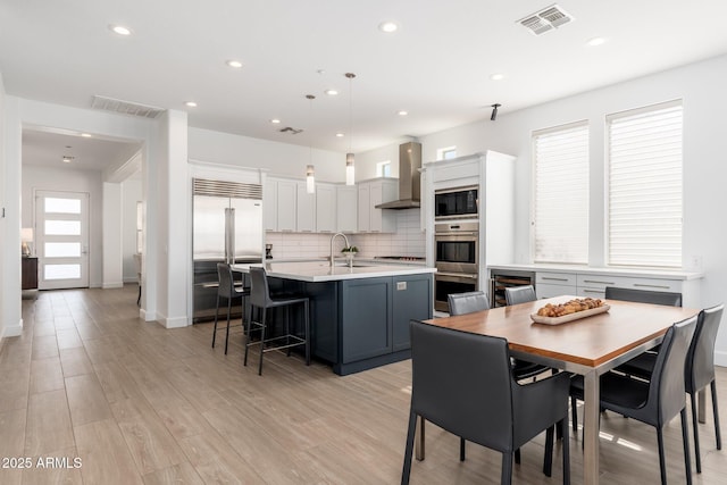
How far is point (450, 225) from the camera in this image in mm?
5699

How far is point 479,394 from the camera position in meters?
1.58

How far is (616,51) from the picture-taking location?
149 inches

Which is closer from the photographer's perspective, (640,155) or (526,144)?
(640,155)

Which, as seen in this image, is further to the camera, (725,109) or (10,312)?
(10,312)

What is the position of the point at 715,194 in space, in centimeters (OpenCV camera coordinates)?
(335, -45, 394)

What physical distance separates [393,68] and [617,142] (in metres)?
2.69

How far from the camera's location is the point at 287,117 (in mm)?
5805

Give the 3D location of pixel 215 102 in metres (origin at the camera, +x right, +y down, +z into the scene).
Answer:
(-1.86, -1.75, 5.20)

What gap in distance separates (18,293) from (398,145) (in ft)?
19.1

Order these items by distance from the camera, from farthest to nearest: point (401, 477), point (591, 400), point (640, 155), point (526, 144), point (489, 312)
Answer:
point (526, 144) > point (640, 155) > point (489, 312) > point (401, 477) > point (591, 400)

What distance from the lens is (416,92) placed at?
15.9 feet

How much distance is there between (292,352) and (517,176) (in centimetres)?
370

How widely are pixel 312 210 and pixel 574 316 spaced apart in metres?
5.49

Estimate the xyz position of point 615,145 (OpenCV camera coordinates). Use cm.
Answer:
(285, -109, 469)

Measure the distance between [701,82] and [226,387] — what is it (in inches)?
205

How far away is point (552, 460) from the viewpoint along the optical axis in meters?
2.20

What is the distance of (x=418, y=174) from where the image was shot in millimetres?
6750

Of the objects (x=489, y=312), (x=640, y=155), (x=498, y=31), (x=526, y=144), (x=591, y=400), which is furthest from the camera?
(x=526, y=144)

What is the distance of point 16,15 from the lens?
3.16 m

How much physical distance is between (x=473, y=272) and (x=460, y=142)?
211 centimetres

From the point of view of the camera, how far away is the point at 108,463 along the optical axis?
220 centimetres
